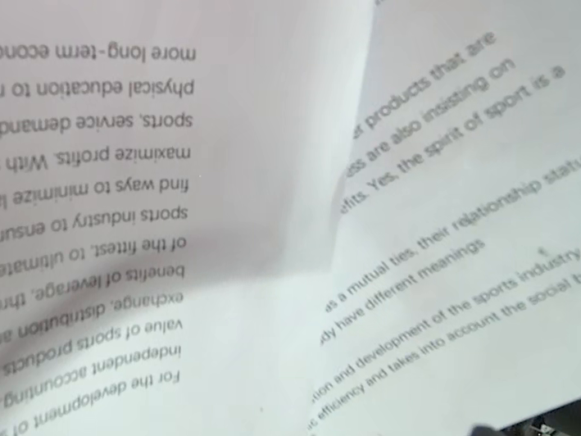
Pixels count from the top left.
**i need the depth for the spot at pixel (140, 74)**
10.7 cm

**How far is the spot at pixel (349, 256) from where the picture was taken?**
15.3 cm

**From this vantage point, how far off is the spot at pixel (215, 79)?**
11.7 cm

